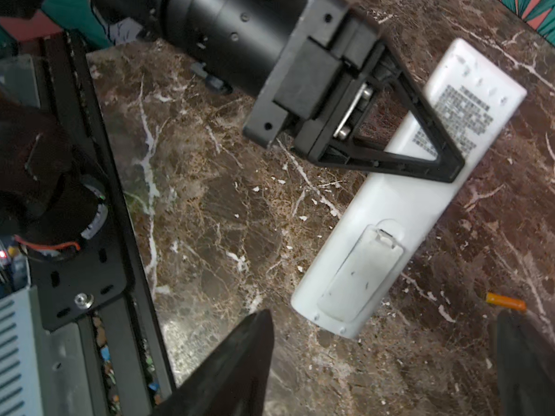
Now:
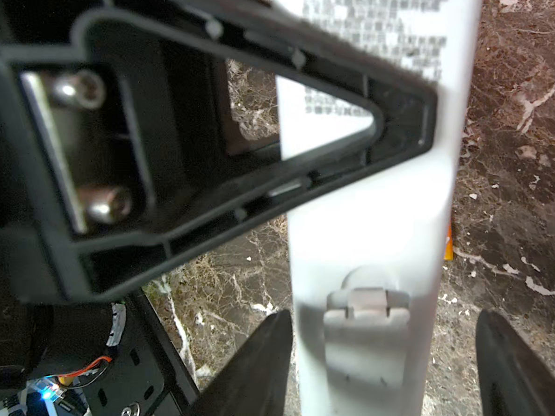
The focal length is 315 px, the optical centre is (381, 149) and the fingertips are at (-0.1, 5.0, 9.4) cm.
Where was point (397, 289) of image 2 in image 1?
[398, 241]
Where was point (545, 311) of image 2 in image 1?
[445, 331]
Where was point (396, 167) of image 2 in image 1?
[436, 182]
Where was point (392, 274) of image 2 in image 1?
[402, 231]
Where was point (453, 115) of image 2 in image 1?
[465, 175]
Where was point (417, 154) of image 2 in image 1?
[446, 182]
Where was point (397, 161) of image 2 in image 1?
[438, 180]
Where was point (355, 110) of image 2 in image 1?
[432, 151]
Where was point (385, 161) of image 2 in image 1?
[434, 177]
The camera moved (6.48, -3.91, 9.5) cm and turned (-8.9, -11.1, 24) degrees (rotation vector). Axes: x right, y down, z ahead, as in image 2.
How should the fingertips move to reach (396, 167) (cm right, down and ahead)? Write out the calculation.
Match in image 1: (436, 182)
Lens distortion: small
With the camera's turn undone = (436, 182) rotated by (8.9, 11.1, -24) degrees = (499, 95)
Disparity in x = 499 − 396 = 103 px
Pixels from centre = 499 − 381 = 118 px
Depth = (focal length × move right − pixels from centre × move ahead) / disparity = (315 × 6.48 − 118 × 9.5) / 103 = (2041.2 − 1121) / 103 = 920.2 / 103 = 8.9 cm
Right of the camera = (x − centre x) × depth / focal length = (396 − 381) × 8.9 / 315 = 0.4 cm
Down from the camera = (y − centre y) × depth / focal length = (167 − 149) × 8.9 / 315 = 0.5 cm
From the fingertips = (right, down, depth) − fingertips = (0.4, 0.5, 8.9) − (-0.1, 5.0, 9.4) = (0.5, -4.5, -0.5) cm
Would closing now pinch that exact spot? no
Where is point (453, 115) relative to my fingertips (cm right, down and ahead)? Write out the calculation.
Match in image 1: (465, 175)
Lens distortion: small
With the camera's turn undone = (465, 175) rotated by (8.9, 11.1, -24) degrees = (527, 74)
Disparity in x = 527 − 453 = 74 px
Pixels from centre = 527 − 381 = 146 px
Depth = (focal length × move right − pixels from centre × move ahead) / disparity = (315 × 6.48 − 146 × 9.5) / 74 = (2041.2 − 1387) / 74 = 654.2 / 74 = 8.8 cm
Right of the camera = (x − centre x) × depth / focal length = (453 − 381) × 8.8 / 315 = 2.0 cm
Down from the camera = (y − centre y) × depth / focal length = (115 − 149) × 8.8 / 315 = -0.9 cm
From the fingertips = (right, down, depth) − fingertips = (2.0, -0.9, 8.8) − (-0.1, 5.0, 9.4) = (2.1, -5.9, -0.6) cm
Would closing now pinch that exact spot? no
